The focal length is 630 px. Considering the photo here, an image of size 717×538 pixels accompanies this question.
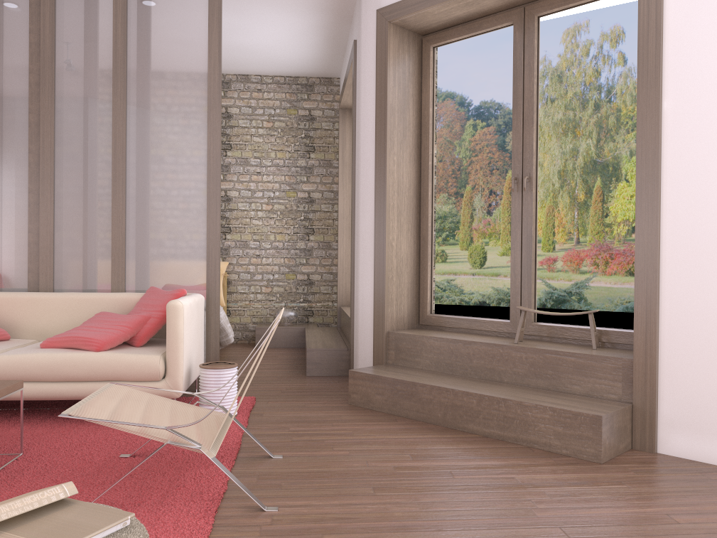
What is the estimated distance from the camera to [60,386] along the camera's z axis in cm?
369

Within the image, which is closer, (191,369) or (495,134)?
(191,369)

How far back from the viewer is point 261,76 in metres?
7.60

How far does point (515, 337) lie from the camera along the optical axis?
403 cm

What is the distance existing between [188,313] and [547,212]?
241 cm

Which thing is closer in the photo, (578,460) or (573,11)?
(578,460)

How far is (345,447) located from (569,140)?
93.9 inches

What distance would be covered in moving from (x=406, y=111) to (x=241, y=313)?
376 cm

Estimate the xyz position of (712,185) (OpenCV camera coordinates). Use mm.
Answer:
(1764, -418, 3142)

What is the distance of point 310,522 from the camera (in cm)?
239

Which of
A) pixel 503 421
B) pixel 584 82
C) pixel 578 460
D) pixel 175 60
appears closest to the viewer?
pixel 578 460

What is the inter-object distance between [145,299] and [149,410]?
66.2 inches

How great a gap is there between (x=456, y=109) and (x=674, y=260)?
203cm

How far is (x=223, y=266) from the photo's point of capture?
745cm

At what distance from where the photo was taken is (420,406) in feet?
12.9

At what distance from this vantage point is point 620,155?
3.83 meters

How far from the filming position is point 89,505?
62.9 inches

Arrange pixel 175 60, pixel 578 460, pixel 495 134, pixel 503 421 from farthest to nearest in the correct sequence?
pixel 175 60
pixel 495 134
pixel 503 421
pixel 578 460

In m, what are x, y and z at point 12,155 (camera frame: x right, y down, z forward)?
(-2.61, -0.86, 4.74)

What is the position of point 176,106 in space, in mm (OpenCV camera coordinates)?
(-1374, -1229, 4757)

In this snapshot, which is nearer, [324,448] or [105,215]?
[324,448]

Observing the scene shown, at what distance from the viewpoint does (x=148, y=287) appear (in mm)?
4754

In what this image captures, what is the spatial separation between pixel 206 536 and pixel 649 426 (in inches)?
92.4
